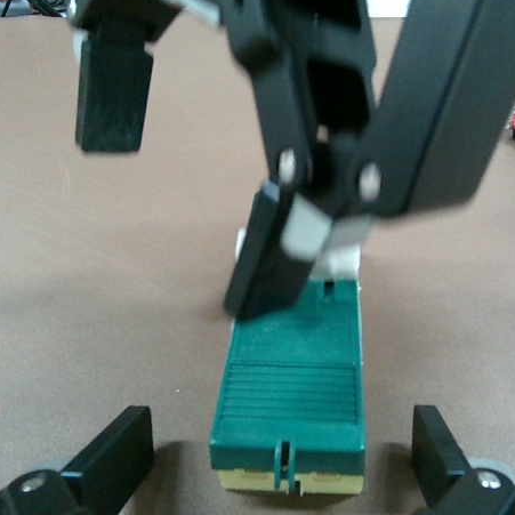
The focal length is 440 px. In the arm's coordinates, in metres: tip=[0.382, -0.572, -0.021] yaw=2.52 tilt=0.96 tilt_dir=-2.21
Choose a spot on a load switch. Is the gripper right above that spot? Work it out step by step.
Load switch: pixel (290, 392)
Spot straight below the gripper: (282, 431)
Error right in the image ≈ 0.004 m
Error up in the image ≈ -0.011 m, after correcting for the viewing angle (in raw pixels, the point is above the landing spot)
Image right, in the arm's axes = (cos(yaw), sin(yaw)) = (cos(2.52), sin(2.52)) = (-0.813, 0.582)
Image up, in the arm's axes = (-sin(yaw), cos(yaw)) = (-0.582, -0.813)
Move = error right × image right + error up × image up = 0.004 × (-0.813, 0.582) + (-0.011) × (-0.582, -0.813) = (0.003, 0.011) m
New position = tip + move = (0.382, -0.572) + (0.003, 0.011) = (0.385, -0.561) m
Distance to move = √(0.003² + 0.011²) = 0.011 m
Lined up (within 0.02 m)? 0.011 < 0.02, so yes
